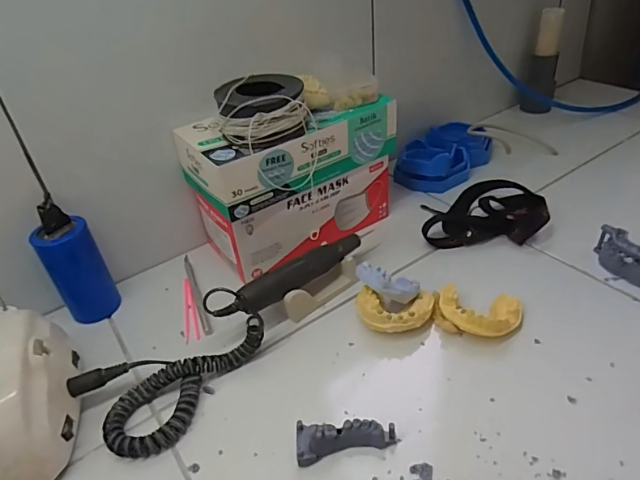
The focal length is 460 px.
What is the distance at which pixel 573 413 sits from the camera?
1.130 feet

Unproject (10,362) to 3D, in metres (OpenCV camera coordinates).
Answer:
(-0.224, 0.089, 0.336)

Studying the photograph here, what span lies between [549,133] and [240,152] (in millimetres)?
545

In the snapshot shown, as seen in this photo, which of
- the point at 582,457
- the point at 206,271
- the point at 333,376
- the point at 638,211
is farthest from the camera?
the point at 638,211

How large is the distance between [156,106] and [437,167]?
0.340 metres

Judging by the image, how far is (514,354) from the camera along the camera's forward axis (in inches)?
15.36

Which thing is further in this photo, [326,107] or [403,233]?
[403,233]

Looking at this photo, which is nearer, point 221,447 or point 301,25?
point 221,447

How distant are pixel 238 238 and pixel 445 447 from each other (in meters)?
0.259

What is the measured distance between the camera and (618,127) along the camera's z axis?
27.94 inches

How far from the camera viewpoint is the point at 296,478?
327 millimetres

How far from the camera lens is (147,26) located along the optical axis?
0.511m

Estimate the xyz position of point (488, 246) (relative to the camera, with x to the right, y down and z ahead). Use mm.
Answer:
(183, 7, 505)

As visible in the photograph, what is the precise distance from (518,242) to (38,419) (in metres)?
0.462

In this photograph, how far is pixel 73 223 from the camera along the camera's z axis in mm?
431

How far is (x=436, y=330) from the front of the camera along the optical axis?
0.419m

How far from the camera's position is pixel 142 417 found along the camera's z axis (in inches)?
14.84

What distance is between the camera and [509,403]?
1.164 feet

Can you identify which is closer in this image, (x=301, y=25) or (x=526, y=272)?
(x=526, y=272)

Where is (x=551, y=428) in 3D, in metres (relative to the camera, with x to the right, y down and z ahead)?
(0.168, 0.137, 0.337)

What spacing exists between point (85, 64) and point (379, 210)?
0.347m

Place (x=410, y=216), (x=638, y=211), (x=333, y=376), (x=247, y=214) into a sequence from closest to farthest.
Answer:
(x=333, y=376)
(x=247, y=214)
(x=410, y=216)
(x=638, y=211)

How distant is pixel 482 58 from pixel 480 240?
1.008 feet
